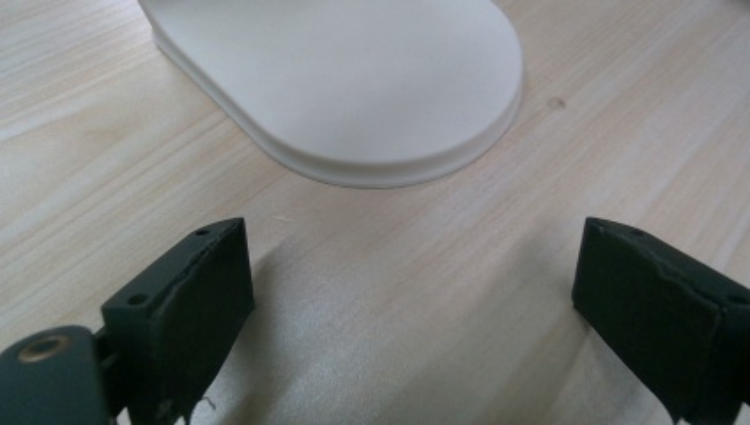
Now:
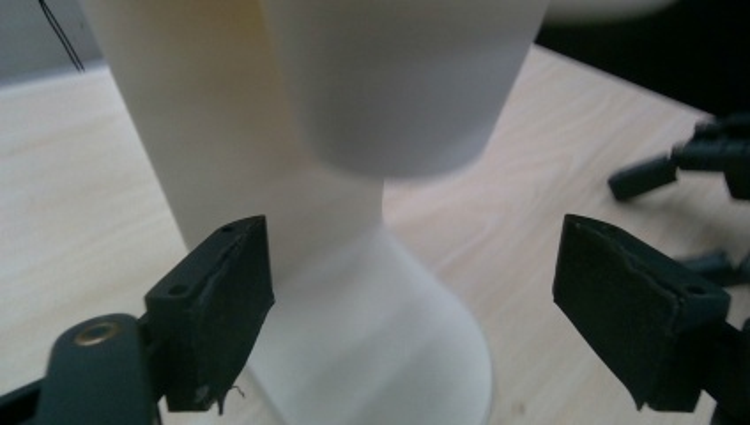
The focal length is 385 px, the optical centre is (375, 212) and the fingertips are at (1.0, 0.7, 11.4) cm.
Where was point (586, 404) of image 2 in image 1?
[645, 96]
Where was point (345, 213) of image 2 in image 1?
out of view
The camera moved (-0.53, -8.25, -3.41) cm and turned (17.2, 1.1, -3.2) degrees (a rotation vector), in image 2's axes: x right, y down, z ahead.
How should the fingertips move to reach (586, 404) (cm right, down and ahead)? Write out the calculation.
In image 1: (645, 96)
Lens distortion: small
Corrected for the turn = (645, 96) rotated by (-17.2, -1.1, 3.2) degrees = (627, 230)
Disparity in y = 230 − 404 = -174 px
Pixels from centre = 230 − 212 = 18 px
Depth = (focal length × move down − pixels from centre × move ahead) ÷ disparity = (385 × (-8.25) − 18 × (-3.41)) ÷ (-174) = (-3176.25 − (-61.38)) ÷ (-174) = -3114.87 ÷ (-174) = 17.9 cm
Right of the camera = (x − centre x) × depth ÷ focal length = (586 − 375) × 17.9 ÷ 385 = 9.8 cm
Down from the camera = (y − centre y) × depth ÷ focal length = (404 − 212) × 17.9 ÷ 385 = 8.9 cm
Offset = (right, down, depth) − fingertips = (9.8, 8.9, 17.9) − (1.0, 0.7, 11.4) = (8.8, 8.2, 6.5) cm
Between the fingers? no
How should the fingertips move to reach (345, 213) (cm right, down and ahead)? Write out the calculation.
In image 1: out of view, so can't triangulate
Depth by eye ≈ 22.0 cm
Right of the camera = (x − centre x) × depth ÷ focal length = (345 − 375) × 22.0 ÷ 385 = -1.7 cm
Down from the camera = (y − centre y) × depth ÷ focal length = (213 − 212) × 22.0 ÷ 385 = 0.1 cm
Offset = (right, down, depth) − fingertips = (-1.7, 0.1, 22.0) − (1.0, 0.7, 11.4) = (-2.7, -0.6, 10.6) cm
Between the fingers? no
